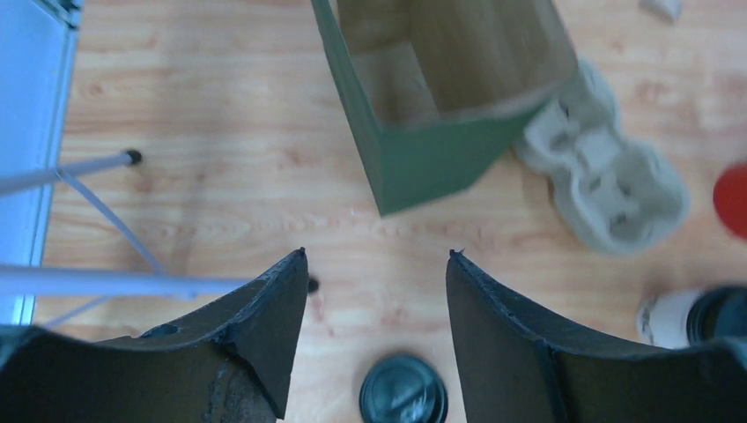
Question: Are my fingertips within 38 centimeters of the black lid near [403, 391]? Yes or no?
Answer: yes

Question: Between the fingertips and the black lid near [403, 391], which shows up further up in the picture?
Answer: the fingertips

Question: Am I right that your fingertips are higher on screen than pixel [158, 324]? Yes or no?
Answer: yes

